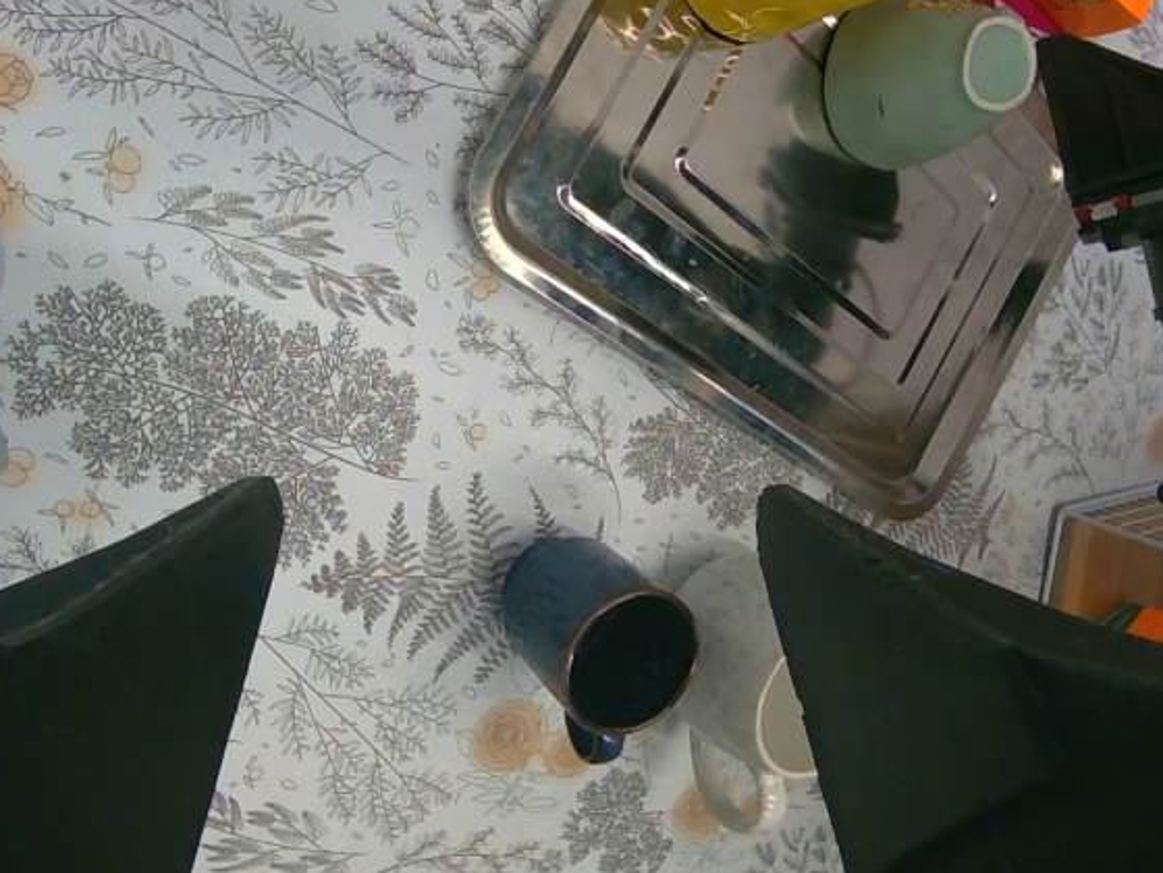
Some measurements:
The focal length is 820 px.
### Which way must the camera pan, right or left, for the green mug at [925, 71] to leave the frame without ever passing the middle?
Left.

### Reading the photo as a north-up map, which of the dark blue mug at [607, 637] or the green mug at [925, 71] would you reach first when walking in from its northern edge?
The green mug.

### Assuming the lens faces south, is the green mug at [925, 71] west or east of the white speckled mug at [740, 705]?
West.

